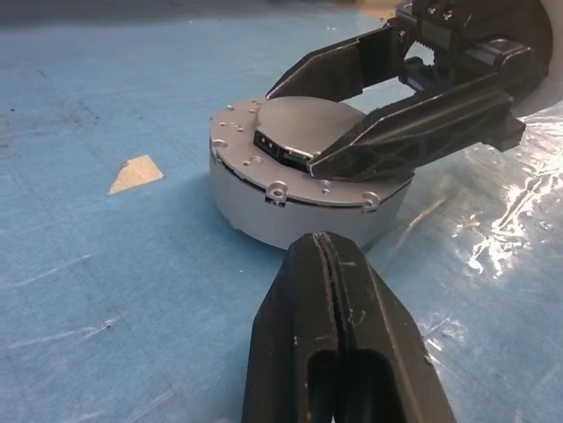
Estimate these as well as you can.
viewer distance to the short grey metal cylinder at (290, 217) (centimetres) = 12.9
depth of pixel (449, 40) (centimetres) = 13.9
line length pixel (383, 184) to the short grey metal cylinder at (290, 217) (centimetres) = 3.8
